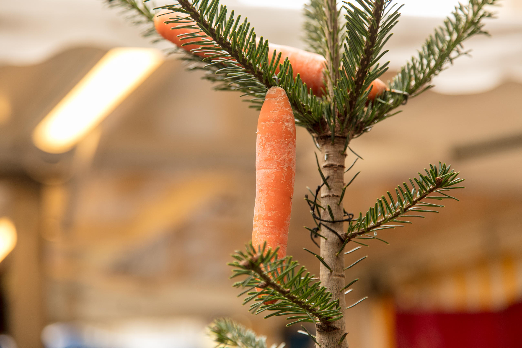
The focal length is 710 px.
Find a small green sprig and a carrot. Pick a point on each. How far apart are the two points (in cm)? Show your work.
Small green sprig: pixel (405, 203), depth ≈ 47.2 cm
Carrot: pixel (293, 54), depth ≈ 51.5 cm
Difference in the image plane ≈ 12.8 cm
Depth difference = 51.5 - 47.2 = 4.3 cm
Total distance = √(difference in the image plane² + depth difference²) = √(12.8² + 4.3²) = 13.5 cm
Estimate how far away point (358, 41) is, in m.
0.470
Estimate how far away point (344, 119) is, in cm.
49.6
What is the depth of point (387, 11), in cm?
46.1
